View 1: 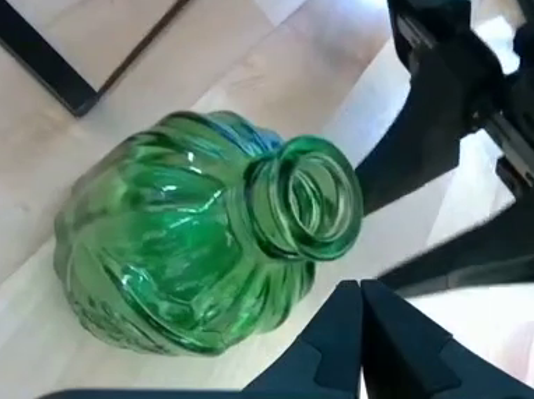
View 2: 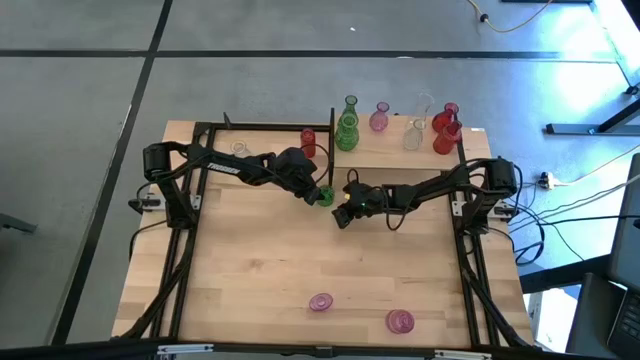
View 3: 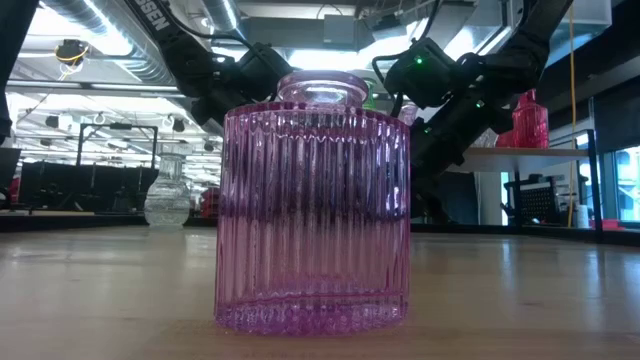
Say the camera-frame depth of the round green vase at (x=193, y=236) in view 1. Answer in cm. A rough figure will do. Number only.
11
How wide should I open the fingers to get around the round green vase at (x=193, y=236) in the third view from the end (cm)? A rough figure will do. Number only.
8
